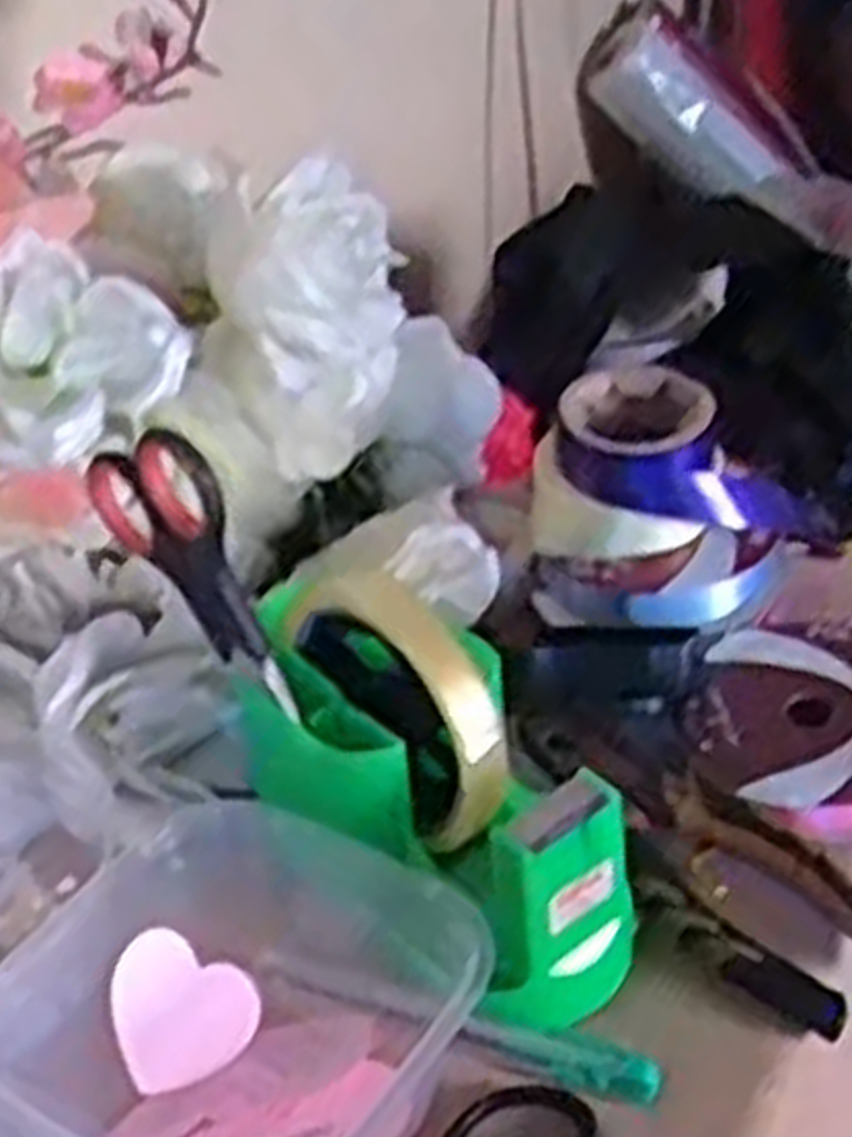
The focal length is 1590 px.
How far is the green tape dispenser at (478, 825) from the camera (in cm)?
48.8
